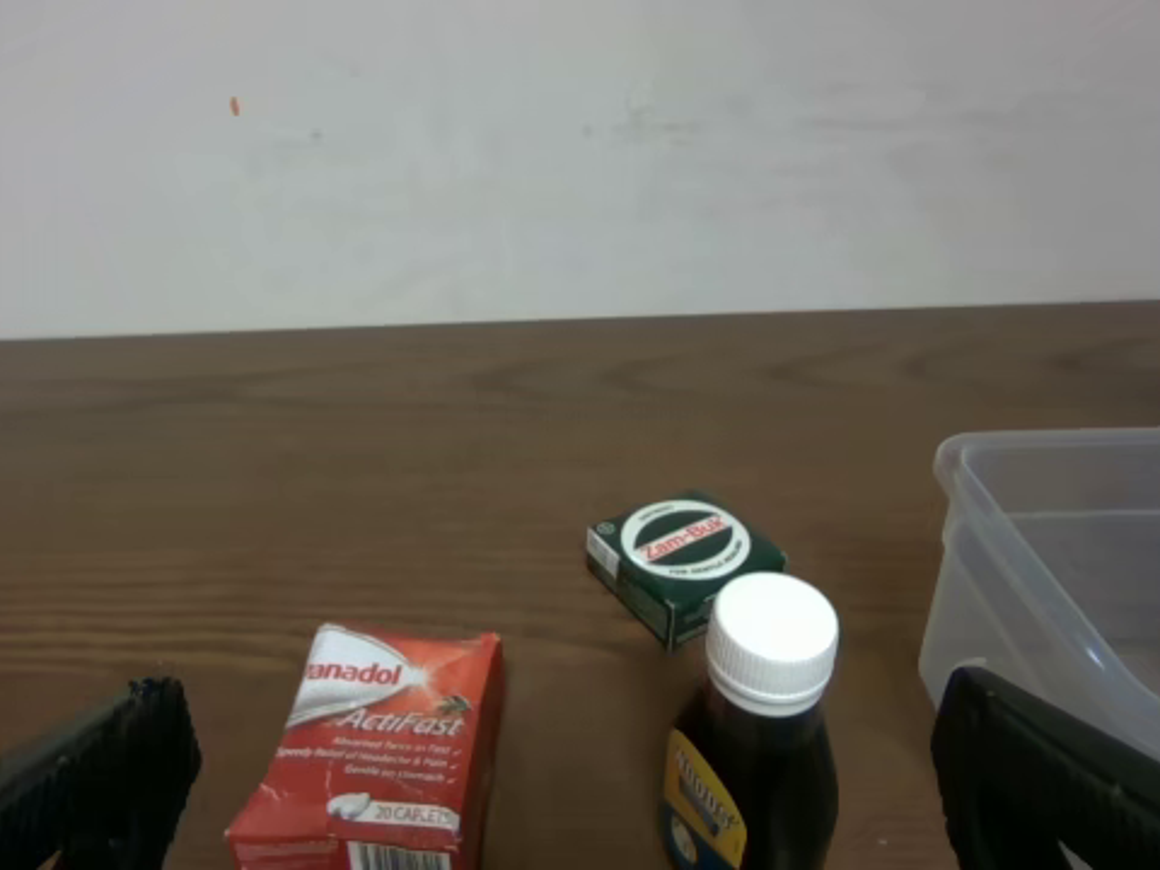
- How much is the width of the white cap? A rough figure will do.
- 29mm
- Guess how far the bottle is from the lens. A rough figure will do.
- 198mm
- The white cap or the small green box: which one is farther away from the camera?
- The small green box
